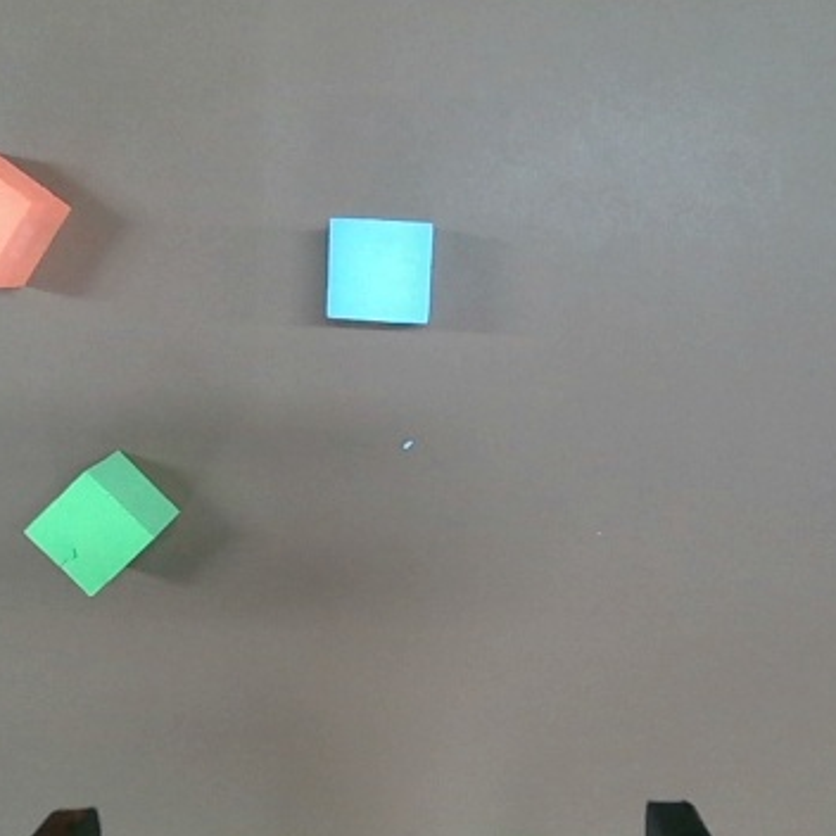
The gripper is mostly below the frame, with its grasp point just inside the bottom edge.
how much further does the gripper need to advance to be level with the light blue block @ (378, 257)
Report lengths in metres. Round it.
0.40 metres
